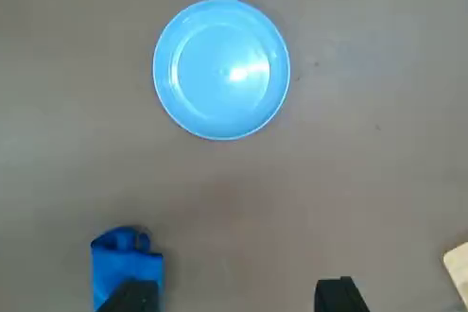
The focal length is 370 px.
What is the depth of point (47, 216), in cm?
59.3
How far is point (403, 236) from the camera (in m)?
0.603
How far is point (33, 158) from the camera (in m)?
0.574
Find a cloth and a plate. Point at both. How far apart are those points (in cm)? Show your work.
Cloth: at (123, 264), depth ≈ 56.5 cm
Plate: at (220, 68), depth ≈ 54.3 cm
Difference in the image plane ≈ 33.5 cm
Depth difference = 56.5 - 54.3 = 2.2 cm
Distance = √(difference in the image plane² + depth difference²) = √(33.5² + 2.2²) = 33.6 cm
